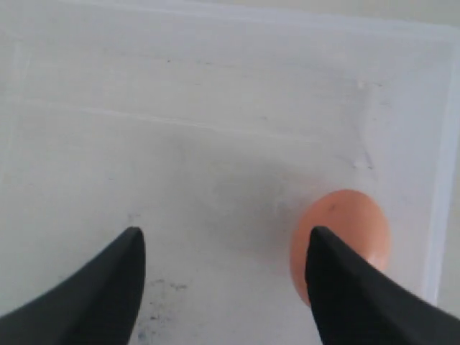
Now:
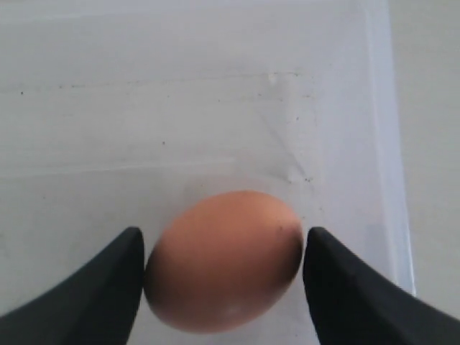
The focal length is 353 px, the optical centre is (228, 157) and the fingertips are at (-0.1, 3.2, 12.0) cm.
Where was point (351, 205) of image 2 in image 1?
[401, 194]
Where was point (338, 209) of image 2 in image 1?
[390, 194]
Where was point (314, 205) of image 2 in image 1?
[371, 187]
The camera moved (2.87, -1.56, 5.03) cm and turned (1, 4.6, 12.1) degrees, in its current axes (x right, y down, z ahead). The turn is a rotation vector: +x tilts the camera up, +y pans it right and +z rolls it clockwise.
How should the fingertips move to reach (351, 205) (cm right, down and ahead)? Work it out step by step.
Same point in image 1: (401, 194)
Lens distortion: small
Without the rotation = (401, 194) rotated by (-1, -4.6, -12.1) degrees = (372, 166)
Parallax in y = 166 − 205 = -39 px
Pixels from centre = 166 − 157 = 9 px
Depth = (focal length × move down − pixels from centre × move ahead) ÷ parallax = (353 × (-1.56) − 9 × 5.03) ÷ (-39) = (-550.68 − 45.27) ÷ (-39) = -595.95 ÷ (-39) = 15.3 cm
Right of the camera = (x − centre x) × depth ÷ focal length = (351 − 228) × 15.3 ÷ 353 = 5.3 cm
Down from the camera = (y − centre y) × depth ÷ focal length = (205 − 157) × 15.3 ÷ 353 = 2.1 cm
Offset = (right, down, depth) − fingertips = (5.3, 2.1, 15.3) − (-0.1, 3.2, 12.0) = (5.4, -1.1, 3.3) cm
Would the fingertips close on that exact spot? no
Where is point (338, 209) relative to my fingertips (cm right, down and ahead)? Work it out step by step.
Same point in image 1: (390, 194)
Lens distortion: small
Without the rotation = (390, 194) rotated by (-1, -4.6, -12.1) degrees = (362, 168)
Parallax in y = 168 − 209 = -41 px
Pixels from centre = 168 − 157 = 11 px
Depth = (focal length × move down − pixels from centre × move ahead) ÷ parallax = (353 × (-1.56) − 11 × 5.03) ÷ (-41) = (-550.68 − 55.33) ÷ (-41) = -606.01 ÷ (-41) = 14.8 cm
Right of the camera = (x − centre x) × depth ÷ focal length = (338 − 228) × 14.8 ÷ 353 = 4.6 cm
Down from the camera = (y − centre y) × depth ÷ focal length = (209 − 157) × 14.8 ÷ 353 = 2.2 cm
Offset = (right, down, depth) − fingertips = (4.6, 2.2, 14.8) − (-0.1, 3.2, 12.0) = (4.7, -1.0, 2.8) cm
Would the fingertips close on that exact spot? no
